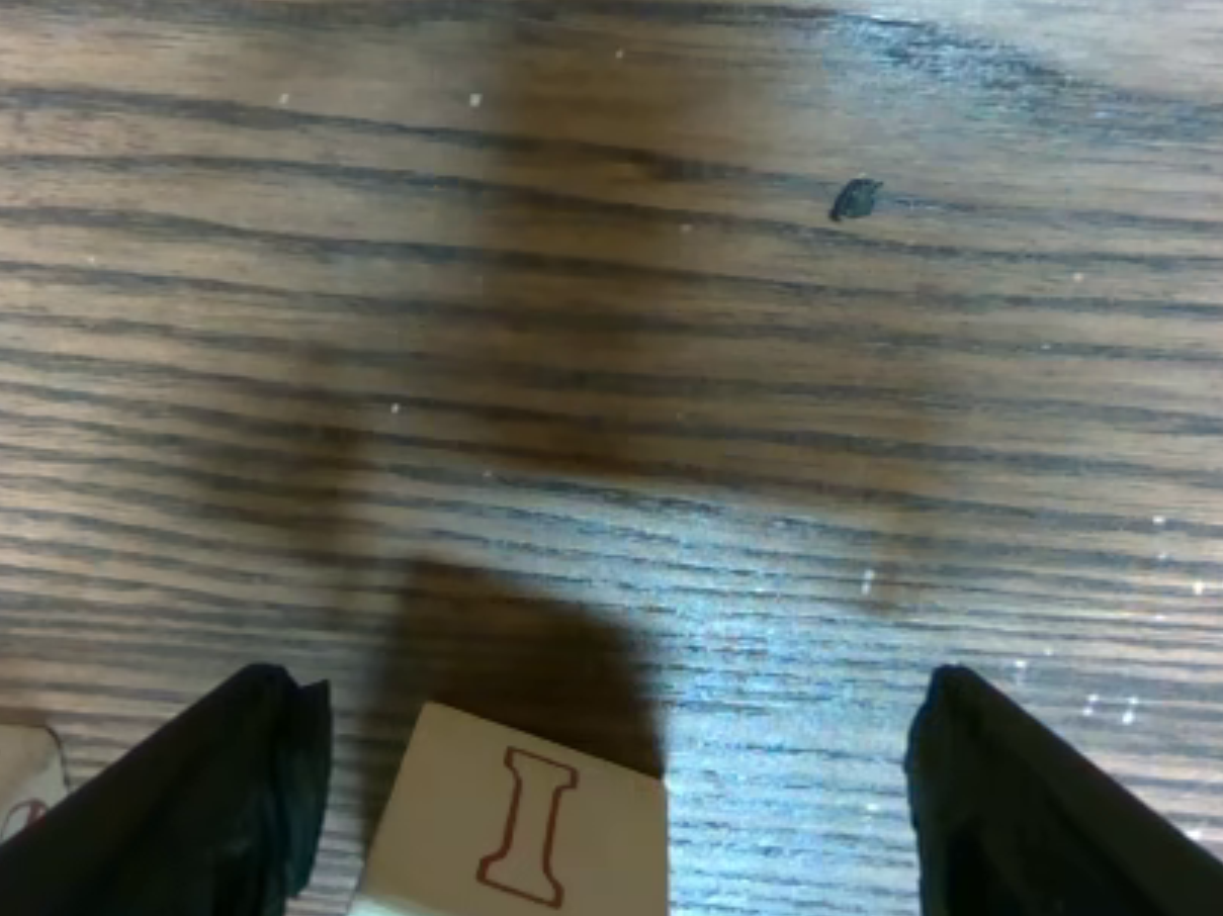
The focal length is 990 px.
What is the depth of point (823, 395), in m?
0.10
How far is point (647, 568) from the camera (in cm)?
10.9
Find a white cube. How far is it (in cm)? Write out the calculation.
Position in the image: (523, 829)
Edges: (386, 811), (666, 811)
Span in the image = 666 - 386 = 280 px
Actual span ≈ 3.1 cm
Distance from the camera = focal length × actual span / span in the image = 990 × 3.1 / 280 = 11.0 cm
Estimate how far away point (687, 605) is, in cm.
11.0
